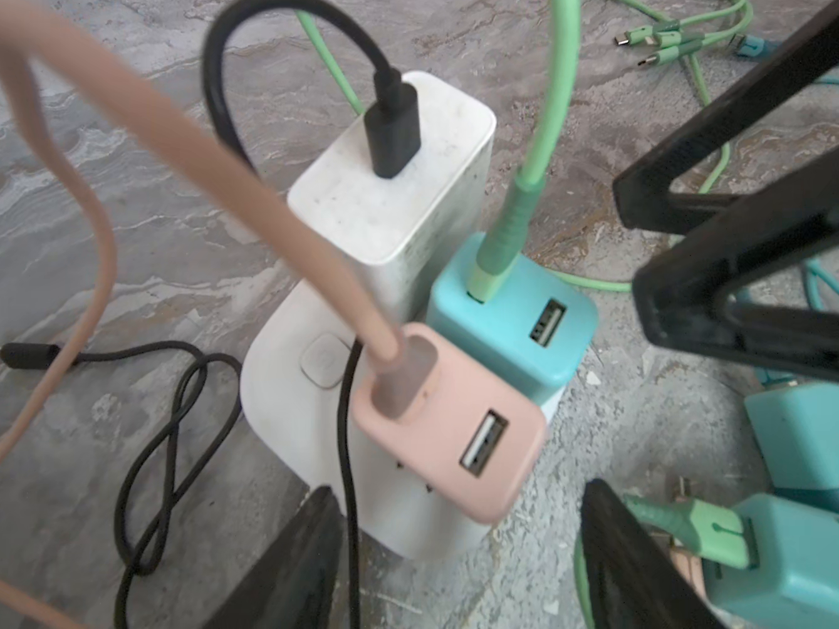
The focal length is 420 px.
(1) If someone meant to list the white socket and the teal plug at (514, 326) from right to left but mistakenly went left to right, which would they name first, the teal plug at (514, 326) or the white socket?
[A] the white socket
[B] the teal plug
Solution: [A] the white socket
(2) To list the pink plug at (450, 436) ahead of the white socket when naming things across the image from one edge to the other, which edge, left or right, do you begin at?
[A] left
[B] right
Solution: [B] right
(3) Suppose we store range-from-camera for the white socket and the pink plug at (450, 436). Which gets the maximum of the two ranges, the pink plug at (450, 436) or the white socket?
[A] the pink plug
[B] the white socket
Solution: [B] the white socket
